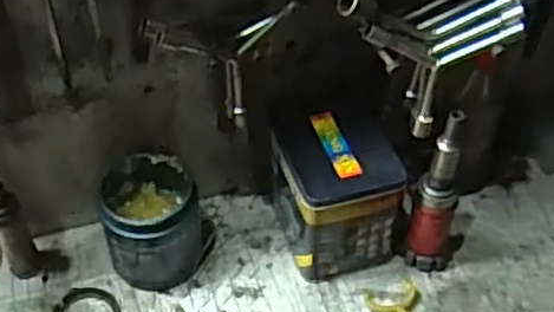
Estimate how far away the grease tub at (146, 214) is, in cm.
72.5
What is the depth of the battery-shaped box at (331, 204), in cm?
72.3
